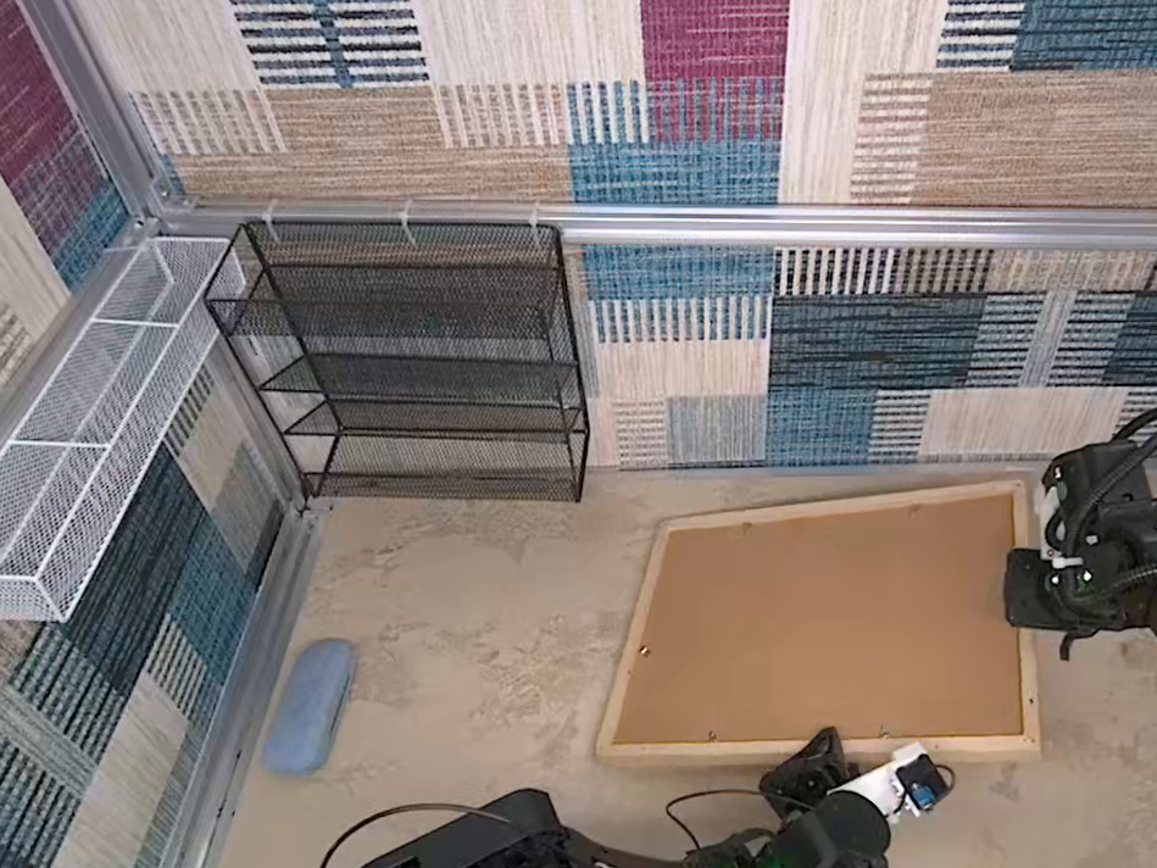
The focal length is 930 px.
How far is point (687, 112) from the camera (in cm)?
90.1
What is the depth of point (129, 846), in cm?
90.9
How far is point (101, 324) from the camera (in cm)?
83.5
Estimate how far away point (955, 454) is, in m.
1.275
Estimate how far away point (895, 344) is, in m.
1.137
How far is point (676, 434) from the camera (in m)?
1.237
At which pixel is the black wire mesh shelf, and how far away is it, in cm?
(398, 357), 112.1 cm
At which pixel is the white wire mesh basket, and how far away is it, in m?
(16, 546), 0.711 m
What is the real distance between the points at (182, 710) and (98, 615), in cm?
17.9
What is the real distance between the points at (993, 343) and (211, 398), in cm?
93.6
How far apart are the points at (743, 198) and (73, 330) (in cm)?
64.4
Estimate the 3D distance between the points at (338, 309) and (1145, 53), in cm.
87.5
